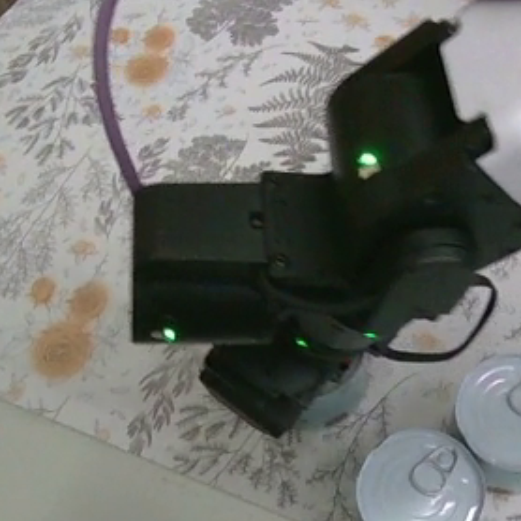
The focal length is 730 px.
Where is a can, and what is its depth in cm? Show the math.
Pixel: (420, 484)
Endpoints: (357, 495), (484, 495)
Size in the image = 484 − 357 = 127 px
True size ≈ 7.4 cm
Depth = focal length × true size ÷ size in the image = 730 × 7.4 ÷ 127 = 42.5 cm
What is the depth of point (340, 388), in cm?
48.5
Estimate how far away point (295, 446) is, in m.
0.499
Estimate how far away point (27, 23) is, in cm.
70.1
